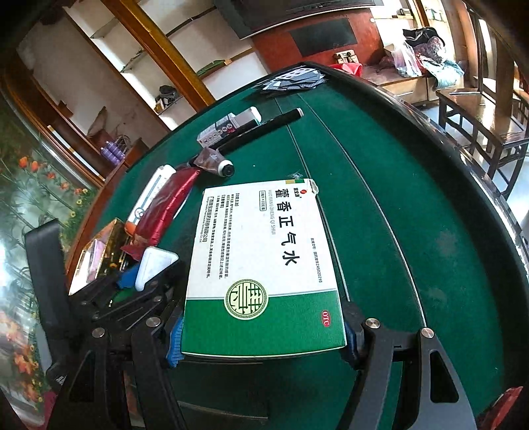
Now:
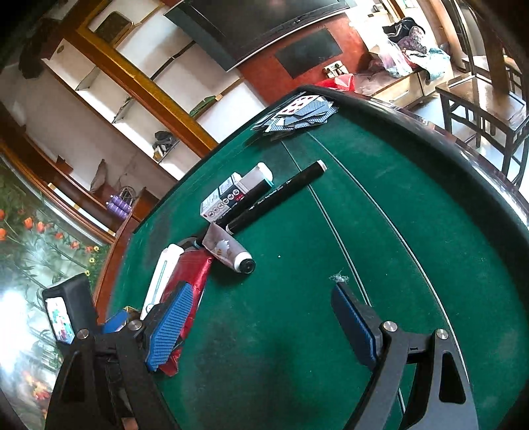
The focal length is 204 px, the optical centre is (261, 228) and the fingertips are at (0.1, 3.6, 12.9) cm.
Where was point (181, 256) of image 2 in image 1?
[173, 175]
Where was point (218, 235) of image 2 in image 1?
[208, 154]
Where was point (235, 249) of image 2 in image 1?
[221, 158]
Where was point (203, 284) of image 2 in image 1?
[188, 188]
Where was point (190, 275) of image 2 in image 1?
[178, 183]
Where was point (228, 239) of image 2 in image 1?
[217, 154]
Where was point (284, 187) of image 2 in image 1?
[267, 123]
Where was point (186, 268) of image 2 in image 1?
[176, 180]
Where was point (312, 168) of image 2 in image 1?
[292, 112]
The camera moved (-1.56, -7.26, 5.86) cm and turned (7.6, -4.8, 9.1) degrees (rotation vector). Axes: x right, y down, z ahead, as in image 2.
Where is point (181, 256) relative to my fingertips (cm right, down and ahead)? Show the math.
In image 1: (173, 175)
Lens distortion: too large to triangulate
Depth by eye ≈ 29.9 cm
Right of the camera ≈ -12.5 cm
Down from the camera ≈ 4.5 cm
Offset = (right, down, depth) - fingertips = (-12.5, 4.5, 29.9) - (0.1, 3.6, 12.9) = (-12.6, 0.9, 17.0) cm
Would closing now pinch that exact spot? no
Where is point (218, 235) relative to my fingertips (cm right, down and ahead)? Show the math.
In image 1: (208, 154)
Lens distortion: too large to triangulate
Depth by eye ≈ 25.8 cm
Right of the camera = (x - centre x) × depth / focal length = (218 - 261) × 25.8 / 204 = -5.4 cm
Down from the camera = (y - centre y) × depth / focal length = (235 - 228) × 25.8 / 204 = 0.9 cm
Offset = (right, down, depth) - fingertips = (-5.4, 0.9, 25.8) - (0.1, 3.6, 12.9) = (-5.5, -2.7, 12.9) cm
Would closing now pinch that exact spot? no
